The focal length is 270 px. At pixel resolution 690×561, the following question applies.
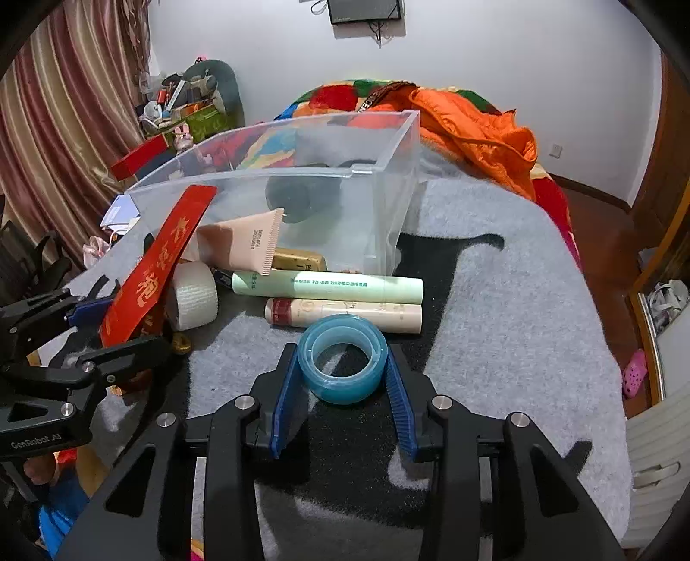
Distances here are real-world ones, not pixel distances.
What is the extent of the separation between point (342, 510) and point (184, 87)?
7.050ft

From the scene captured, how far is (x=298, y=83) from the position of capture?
4.478ft

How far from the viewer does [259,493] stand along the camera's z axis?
8.2 cm

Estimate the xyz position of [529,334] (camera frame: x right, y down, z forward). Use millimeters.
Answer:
(110, 28, 124)

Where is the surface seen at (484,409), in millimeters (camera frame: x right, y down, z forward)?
(68, 58, 103)

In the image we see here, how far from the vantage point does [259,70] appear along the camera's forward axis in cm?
129.8

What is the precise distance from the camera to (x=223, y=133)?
0.287 metres

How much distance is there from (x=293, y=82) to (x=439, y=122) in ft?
5.096

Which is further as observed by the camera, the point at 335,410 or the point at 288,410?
the point at 335,410

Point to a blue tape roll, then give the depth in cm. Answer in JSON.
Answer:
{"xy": [343, 358], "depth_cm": 13.0}

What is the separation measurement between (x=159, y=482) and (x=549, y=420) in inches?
6.16

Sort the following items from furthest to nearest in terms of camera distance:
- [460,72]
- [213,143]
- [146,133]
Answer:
[146,133] → [460,72] → [213,143]

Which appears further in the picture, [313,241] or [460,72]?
[460,72]

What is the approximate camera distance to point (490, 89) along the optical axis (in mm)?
1074

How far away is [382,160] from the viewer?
0.114m

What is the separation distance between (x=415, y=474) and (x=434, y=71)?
69.76 inches

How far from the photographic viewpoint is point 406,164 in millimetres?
169

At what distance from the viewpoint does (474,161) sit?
33.3 cm
